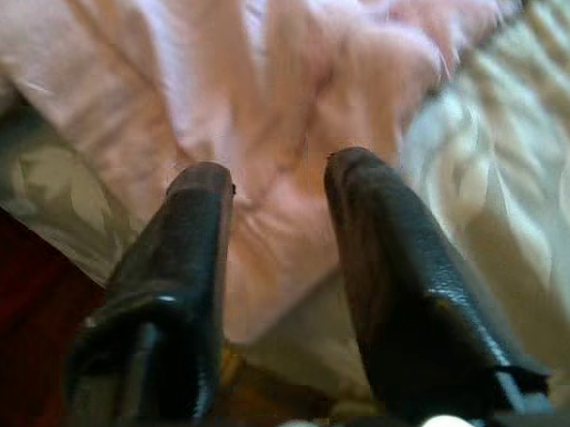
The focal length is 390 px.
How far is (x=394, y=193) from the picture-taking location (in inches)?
2.86

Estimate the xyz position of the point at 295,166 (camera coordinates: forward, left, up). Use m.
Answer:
(0.163, -0.004, 0.020)

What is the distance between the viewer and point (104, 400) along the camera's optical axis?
0.196 ft

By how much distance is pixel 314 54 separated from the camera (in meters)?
0.163

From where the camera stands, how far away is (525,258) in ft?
0.529

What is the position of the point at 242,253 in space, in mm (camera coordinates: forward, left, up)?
(170, 19, -18)

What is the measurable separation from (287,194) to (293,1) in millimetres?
88

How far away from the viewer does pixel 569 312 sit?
0.510 feet

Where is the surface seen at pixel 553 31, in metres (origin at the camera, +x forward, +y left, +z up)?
(0.202, -0.138, 0.094)

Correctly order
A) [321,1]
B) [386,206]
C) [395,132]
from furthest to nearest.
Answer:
[321,1]
[395,132]
[386,206]

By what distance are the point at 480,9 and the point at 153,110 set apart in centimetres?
17.2

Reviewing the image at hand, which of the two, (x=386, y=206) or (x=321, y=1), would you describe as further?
(x=321, y=1)

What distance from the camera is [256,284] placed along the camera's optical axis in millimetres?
166

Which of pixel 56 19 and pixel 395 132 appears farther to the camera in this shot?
pixel 56 19

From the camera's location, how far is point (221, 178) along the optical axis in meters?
0.094

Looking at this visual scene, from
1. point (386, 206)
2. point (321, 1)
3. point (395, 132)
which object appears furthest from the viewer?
point (321, 1)

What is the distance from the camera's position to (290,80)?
0.546 feet

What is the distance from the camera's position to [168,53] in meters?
0.179

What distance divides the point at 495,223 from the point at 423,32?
9.3 cm

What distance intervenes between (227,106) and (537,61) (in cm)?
15.6

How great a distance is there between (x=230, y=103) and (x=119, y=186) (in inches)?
2.88

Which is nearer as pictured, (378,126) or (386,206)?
(386,206)

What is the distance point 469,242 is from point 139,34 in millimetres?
176
